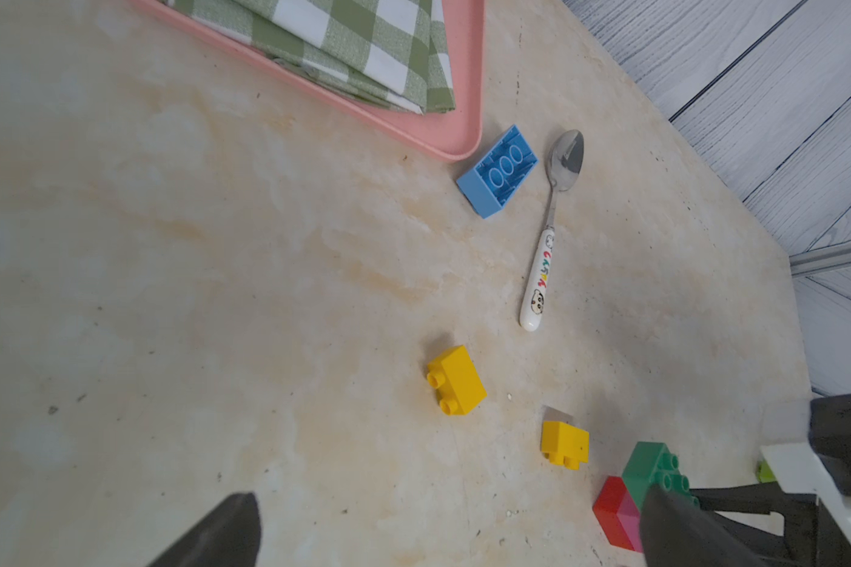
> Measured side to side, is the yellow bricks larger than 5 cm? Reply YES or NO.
NO
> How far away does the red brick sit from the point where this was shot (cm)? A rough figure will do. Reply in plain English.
Depth: 28 cm.
